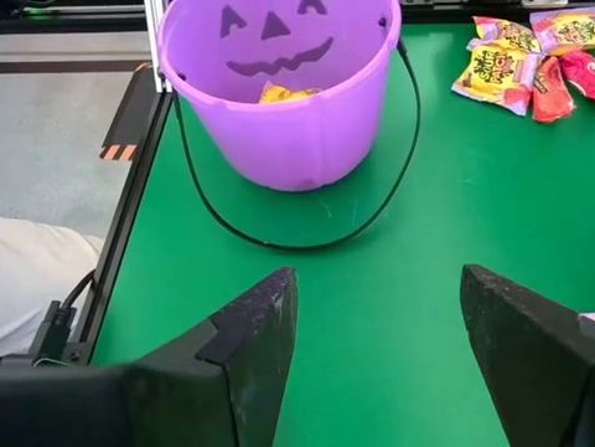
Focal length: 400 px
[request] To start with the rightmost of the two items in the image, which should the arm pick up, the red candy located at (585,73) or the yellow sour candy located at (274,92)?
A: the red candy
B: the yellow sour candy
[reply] A: the red candy
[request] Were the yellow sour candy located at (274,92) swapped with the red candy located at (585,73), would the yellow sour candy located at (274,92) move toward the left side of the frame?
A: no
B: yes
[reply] A: no
